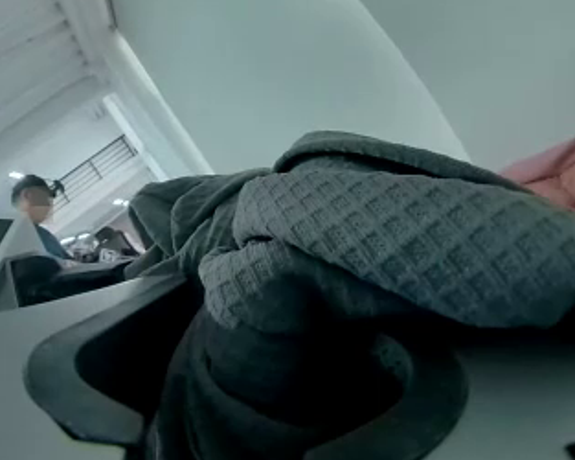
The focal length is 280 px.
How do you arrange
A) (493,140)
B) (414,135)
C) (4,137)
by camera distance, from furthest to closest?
(4,137)
(414,135)
(493,140)

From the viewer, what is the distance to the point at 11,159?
2.08 metres

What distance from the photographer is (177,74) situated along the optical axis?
128.4cm

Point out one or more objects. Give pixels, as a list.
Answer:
- cloth (439, 240)

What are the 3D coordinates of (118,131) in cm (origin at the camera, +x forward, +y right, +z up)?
(608.4, -439.9, 232.7)

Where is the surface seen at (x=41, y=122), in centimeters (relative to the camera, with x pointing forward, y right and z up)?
(212.6, -261.2, 95.1)

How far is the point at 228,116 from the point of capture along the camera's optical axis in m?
1.21

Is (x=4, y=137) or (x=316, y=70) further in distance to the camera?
(x=4, y=137)

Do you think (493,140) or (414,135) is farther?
(414,135)

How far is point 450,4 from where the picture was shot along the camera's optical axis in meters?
0.30

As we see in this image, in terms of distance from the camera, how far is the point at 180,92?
56.39 inches

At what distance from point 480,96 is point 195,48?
1087 mm

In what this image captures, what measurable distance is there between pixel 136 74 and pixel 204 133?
83.4 cm

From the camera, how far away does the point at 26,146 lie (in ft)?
6.97

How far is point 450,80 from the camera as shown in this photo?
0.41 metres

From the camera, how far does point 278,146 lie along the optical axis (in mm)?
1099

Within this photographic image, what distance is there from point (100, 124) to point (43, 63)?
5032 millimetres

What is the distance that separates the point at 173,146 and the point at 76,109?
5.262ft
